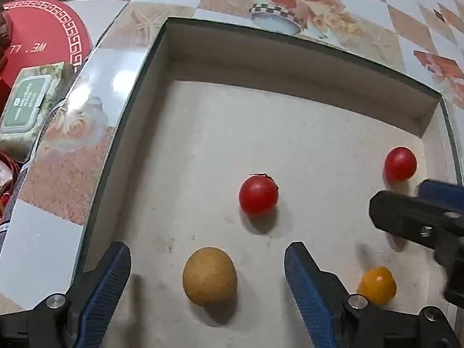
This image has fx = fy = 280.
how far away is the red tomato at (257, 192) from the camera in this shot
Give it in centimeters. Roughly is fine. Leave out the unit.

13

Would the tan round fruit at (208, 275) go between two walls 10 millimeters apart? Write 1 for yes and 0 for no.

0

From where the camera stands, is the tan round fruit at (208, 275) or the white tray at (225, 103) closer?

tan round fruit

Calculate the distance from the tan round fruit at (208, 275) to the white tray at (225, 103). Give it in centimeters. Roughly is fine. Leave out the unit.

11

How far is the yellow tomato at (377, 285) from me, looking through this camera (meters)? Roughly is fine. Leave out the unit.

0.11

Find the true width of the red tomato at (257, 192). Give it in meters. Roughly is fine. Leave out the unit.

0.02

